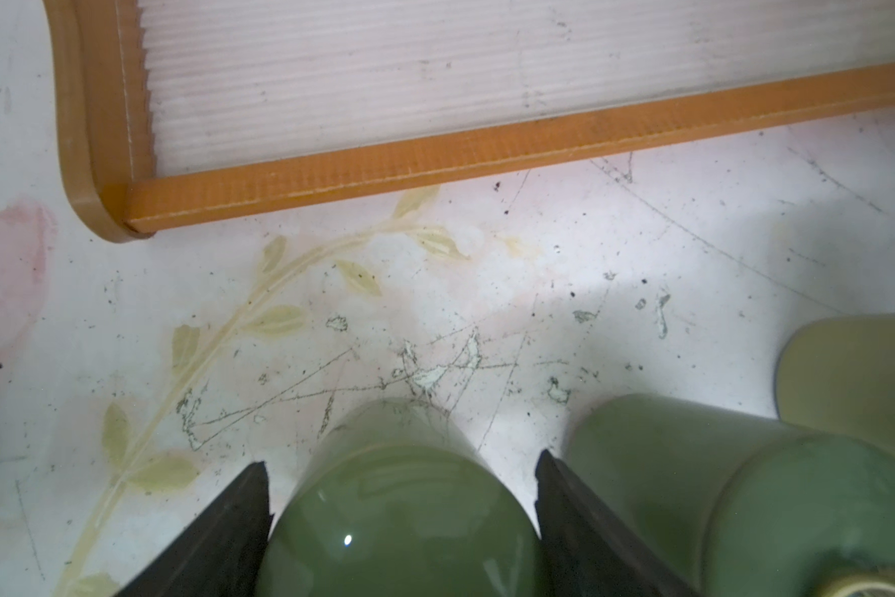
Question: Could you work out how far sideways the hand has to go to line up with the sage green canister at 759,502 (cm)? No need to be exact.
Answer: 9 centimeters right.

